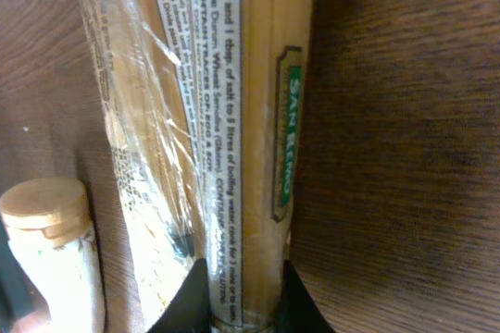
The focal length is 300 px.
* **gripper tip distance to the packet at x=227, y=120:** 5.8 cm
